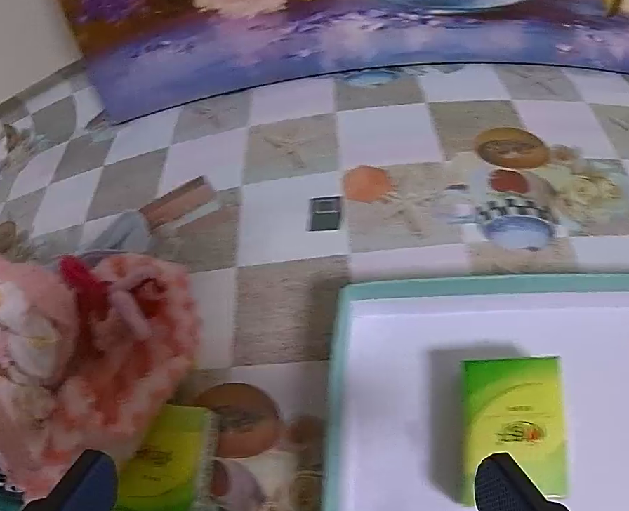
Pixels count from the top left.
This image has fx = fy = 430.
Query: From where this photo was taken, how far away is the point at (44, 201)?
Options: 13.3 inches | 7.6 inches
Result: 13.3 inches
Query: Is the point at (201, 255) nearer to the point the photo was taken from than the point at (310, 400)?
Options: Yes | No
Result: No
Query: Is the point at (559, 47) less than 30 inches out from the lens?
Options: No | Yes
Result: Yes
